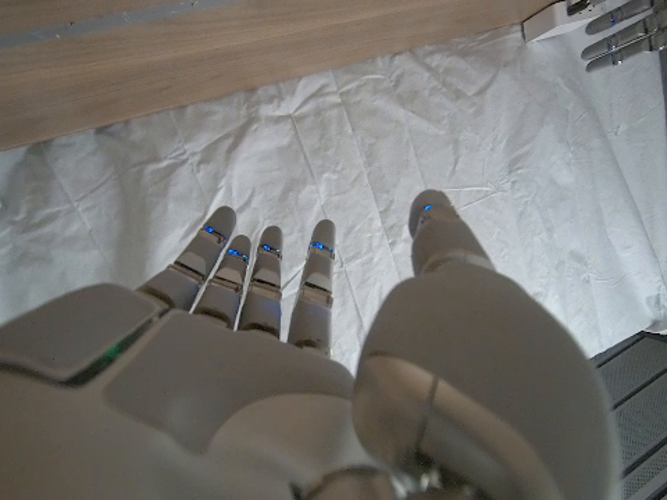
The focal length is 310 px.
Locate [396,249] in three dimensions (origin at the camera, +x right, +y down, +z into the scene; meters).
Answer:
(0.134, -0.001, 0.681)

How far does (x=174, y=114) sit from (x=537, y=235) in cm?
84.5

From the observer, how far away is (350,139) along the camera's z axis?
625 millimetres

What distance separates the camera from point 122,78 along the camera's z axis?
36.5 cm

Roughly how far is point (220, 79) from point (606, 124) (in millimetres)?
953

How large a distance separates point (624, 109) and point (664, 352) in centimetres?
154.2

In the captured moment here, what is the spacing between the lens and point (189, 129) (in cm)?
51.3

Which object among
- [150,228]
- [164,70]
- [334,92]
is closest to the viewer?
[164,70]

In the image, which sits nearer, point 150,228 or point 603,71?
point 150,228

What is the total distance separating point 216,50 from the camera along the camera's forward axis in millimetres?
386

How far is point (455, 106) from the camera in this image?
0.699m

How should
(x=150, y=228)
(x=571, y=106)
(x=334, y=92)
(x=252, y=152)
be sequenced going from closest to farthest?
(x=150, y=228) < (x=252, y=152) < (x=334, y=92) < (x=571, y=106)

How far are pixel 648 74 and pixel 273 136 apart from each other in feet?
3.355

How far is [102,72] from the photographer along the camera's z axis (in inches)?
13.30

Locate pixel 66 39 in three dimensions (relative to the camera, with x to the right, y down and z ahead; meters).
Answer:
(-0.249, -0.180, 0.269)

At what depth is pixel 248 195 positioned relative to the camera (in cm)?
55.8

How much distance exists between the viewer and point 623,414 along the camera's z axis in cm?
153.3

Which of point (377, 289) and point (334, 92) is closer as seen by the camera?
point (334, 92)

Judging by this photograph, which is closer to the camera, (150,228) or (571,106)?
(150,228)

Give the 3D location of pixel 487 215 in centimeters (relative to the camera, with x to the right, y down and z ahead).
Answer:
(35.1, -7.2, 74.9)

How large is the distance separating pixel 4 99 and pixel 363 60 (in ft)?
1.804

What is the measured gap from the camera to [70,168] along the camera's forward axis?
47.8 cm

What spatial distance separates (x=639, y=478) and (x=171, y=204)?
195.1 cm
